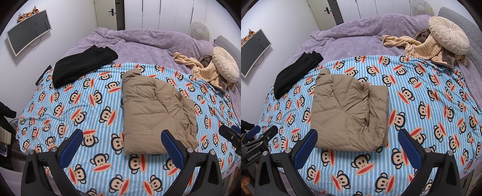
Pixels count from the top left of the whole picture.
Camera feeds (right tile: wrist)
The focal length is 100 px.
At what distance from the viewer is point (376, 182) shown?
9.17 inches

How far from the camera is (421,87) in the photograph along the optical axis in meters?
0.424

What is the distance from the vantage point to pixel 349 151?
0.795ft

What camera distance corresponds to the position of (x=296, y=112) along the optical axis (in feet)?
1.505

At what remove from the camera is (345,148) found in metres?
0.240

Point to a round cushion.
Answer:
(449, 38)

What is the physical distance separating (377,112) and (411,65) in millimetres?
399

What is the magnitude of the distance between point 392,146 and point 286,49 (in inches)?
85.56

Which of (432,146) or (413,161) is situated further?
(432,146)

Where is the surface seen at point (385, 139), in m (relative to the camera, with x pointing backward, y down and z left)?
(-0.298, 0.142, -0.083)

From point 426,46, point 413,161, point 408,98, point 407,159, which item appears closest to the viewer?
point 413,161

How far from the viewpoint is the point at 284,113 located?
46.4cm

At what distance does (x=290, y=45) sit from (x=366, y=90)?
2060 millimetres

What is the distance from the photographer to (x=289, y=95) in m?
0.525

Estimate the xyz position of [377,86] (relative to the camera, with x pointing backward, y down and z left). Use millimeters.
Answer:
(-361, -43, -63)

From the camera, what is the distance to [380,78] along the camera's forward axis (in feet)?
1.620

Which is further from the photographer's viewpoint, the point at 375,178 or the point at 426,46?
the point at 426,46

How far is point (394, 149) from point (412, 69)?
1.431ft
